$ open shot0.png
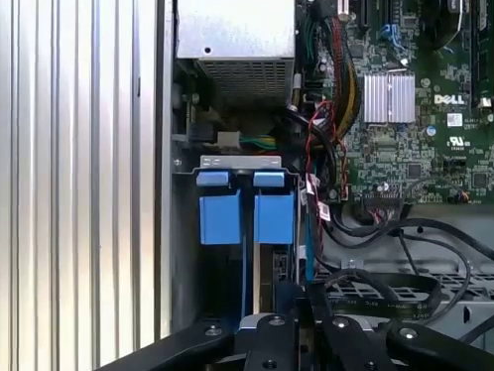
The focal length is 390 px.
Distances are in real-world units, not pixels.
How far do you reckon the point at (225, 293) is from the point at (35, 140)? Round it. 9 inches
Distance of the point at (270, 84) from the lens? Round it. 10 inches
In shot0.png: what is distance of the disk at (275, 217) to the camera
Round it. 8 inches
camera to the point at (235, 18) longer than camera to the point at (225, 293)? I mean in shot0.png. no
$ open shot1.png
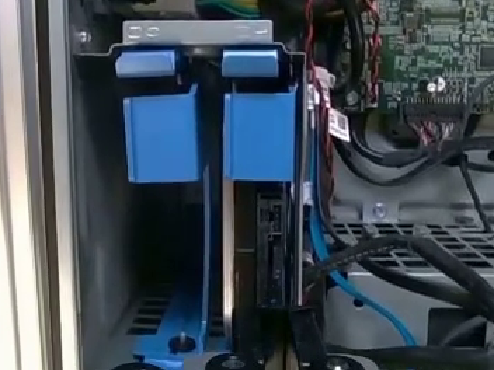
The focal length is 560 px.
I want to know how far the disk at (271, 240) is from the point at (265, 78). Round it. 2 inches
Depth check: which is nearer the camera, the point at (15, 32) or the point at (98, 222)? the point at (98, 222)
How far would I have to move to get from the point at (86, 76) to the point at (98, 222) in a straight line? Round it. 2 inches
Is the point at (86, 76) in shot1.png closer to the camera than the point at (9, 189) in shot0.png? yes
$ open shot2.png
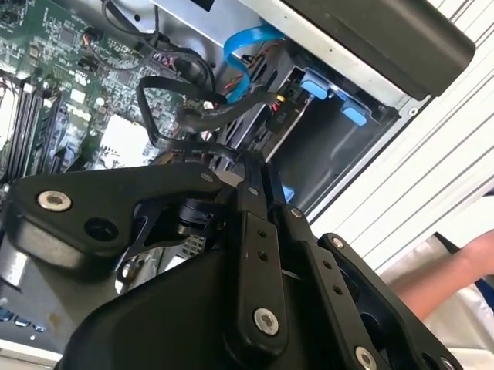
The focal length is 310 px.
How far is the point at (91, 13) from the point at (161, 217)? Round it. 11 inches
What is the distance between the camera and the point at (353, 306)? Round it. 3 inches
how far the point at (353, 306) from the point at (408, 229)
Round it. 17 inches
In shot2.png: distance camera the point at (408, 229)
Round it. 18 inches
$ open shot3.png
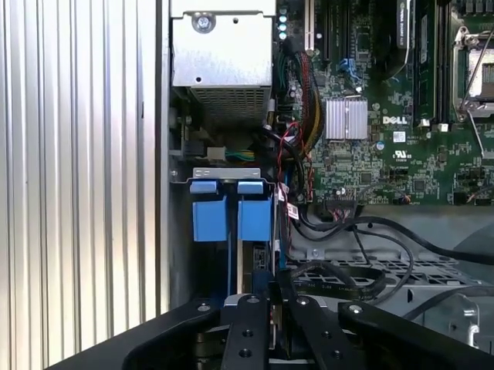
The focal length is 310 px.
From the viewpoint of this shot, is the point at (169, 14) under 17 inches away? yes
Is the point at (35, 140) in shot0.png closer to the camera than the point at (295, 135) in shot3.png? no
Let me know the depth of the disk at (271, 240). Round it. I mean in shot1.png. 7 inches
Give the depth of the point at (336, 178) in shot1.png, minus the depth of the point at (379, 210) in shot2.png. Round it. -5 inches
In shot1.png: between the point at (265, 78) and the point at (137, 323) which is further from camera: the point at (137, 323)
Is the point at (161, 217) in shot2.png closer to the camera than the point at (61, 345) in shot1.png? yes
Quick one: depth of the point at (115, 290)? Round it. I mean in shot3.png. 14 inches
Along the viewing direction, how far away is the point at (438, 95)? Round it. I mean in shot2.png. 6 inches
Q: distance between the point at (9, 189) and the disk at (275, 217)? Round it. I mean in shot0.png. 12 inches
